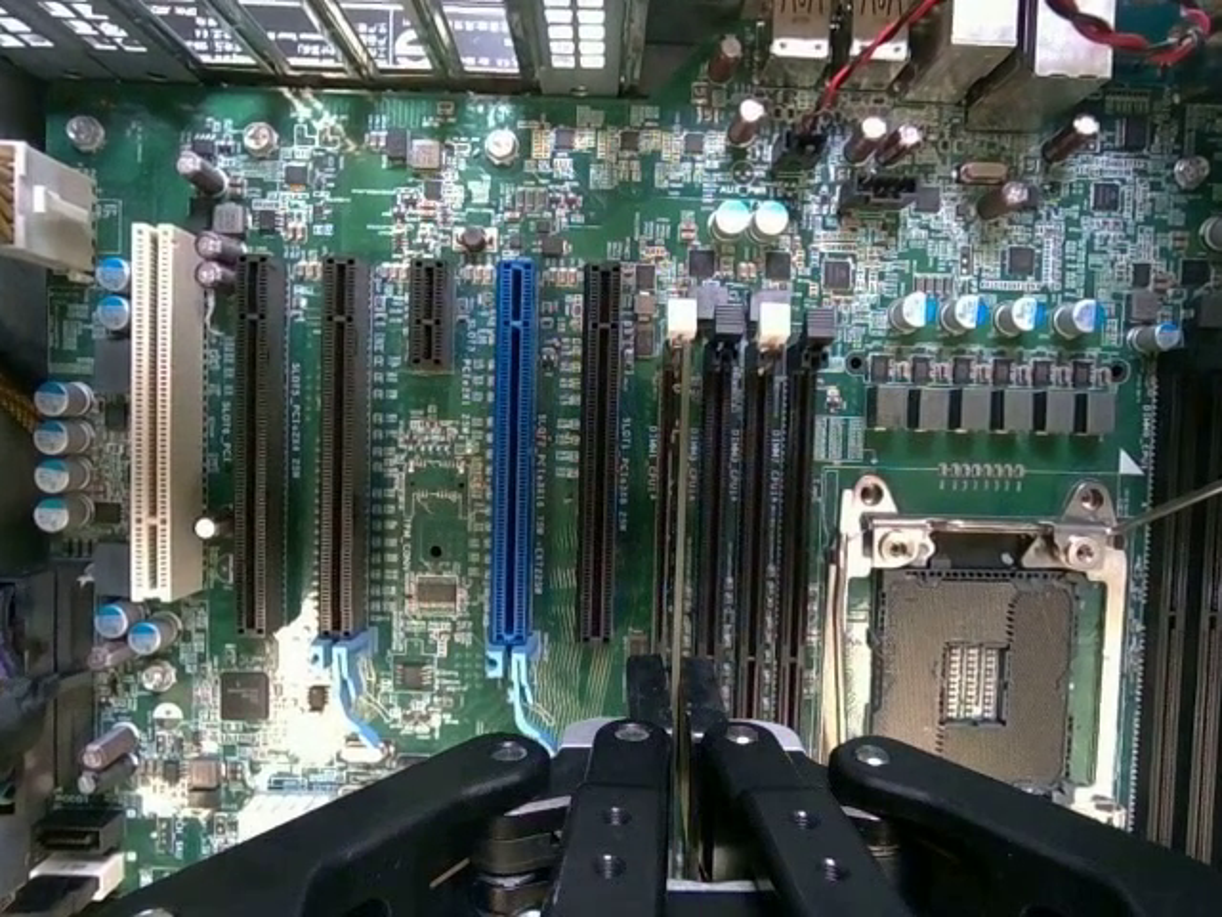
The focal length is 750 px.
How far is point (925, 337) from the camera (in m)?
0.183
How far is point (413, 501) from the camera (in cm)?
18.3
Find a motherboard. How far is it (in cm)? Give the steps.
Pixel: (493, 400)
Edge pixels: (56, 480), (1152, 413)
Span in pixels = sqrt((1152 - 56)**2 + (480 - 413)**2) = 1098 px
Real span ~ 26.4 cm
Depth = focal length * real span / span in pixels = 750 * 26.4 / 1098 = 18.0 cm
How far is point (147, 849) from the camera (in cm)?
18.4
